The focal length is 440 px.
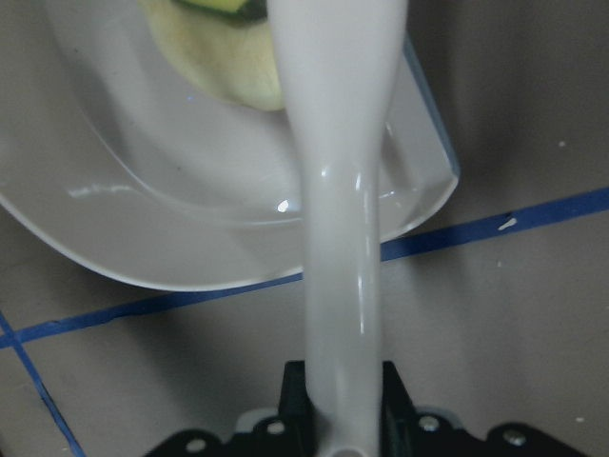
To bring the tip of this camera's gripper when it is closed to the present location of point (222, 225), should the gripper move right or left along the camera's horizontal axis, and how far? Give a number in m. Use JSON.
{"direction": "left", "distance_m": 0.056}

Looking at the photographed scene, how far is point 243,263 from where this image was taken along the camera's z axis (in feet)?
0.720

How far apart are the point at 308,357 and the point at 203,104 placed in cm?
13.7

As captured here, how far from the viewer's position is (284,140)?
207 mm

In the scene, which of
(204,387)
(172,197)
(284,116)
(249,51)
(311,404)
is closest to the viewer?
(311,404)

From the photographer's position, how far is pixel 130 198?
0.231 metres

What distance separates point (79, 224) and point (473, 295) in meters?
0.186

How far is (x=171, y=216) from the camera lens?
0.763ft

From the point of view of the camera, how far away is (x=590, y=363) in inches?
8.23

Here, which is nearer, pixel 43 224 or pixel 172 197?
pixel 43 224

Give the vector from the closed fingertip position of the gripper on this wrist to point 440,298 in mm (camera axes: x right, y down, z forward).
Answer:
(54, -24, 57)

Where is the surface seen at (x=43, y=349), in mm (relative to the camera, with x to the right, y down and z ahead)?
(-185, 85, 311)

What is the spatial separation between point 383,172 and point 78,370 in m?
0.256

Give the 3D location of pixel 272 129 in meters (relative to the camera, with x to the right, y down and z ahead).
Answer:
(-0.015, -0.047, 0.206)

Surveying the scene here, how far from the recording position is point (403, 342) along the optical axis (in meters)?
0.232

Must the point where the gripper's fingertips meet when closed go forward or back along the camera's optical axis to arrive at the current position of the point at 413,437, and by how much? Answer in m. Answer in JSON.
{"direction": "back", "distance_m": 0.052}

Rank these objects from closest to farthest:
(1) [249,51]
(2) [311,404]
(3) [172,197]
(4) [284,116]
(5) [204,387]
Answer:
(2) [311,404], (1) [249,51], (4) [284,116], (3) [172,197], (5) [204,387]

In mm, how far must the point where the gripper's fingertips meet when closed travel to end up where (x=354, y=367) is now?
41

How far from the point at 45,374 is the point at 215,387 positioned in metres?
0.139

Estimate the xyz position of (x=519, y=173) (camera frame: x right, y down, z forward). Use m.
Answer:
(0.091, -0.024, 0.188)

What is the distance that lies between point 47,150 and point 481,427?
0.264 metres

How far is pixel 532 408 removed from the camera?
0.226 metres

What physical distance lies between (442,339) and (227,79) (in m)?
0.161

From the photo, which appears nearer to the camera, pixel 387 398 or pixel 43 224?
pixel 387 398

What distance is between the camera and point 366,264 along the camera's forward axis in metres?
0.123

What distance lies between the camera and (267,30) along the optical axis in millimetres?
162

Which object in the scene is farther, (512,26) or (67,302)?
(67,302)
